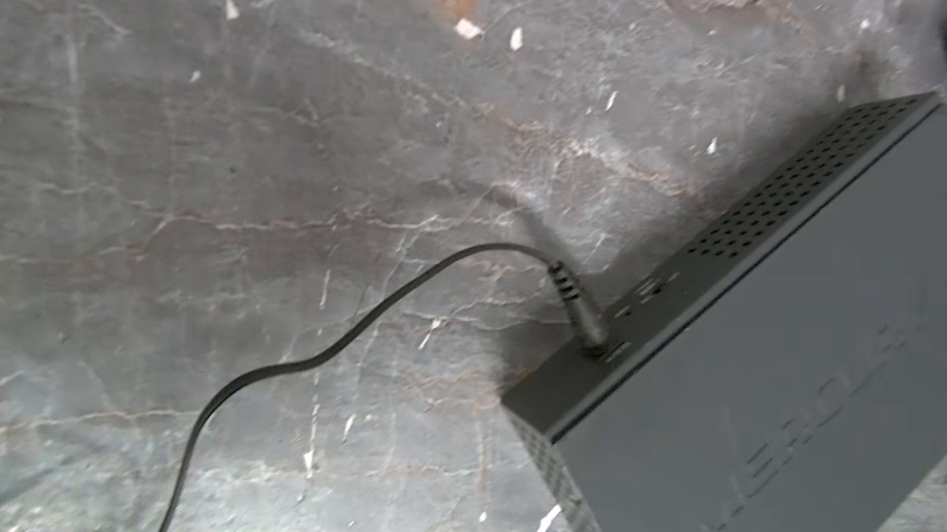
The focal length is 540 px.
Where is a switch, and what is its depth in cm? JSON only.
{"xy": [775, 414], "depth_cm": 15.4}
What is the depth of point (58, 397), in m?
0.12
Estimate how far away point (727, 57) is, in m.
0.17
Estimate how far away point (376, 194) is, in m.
0.14
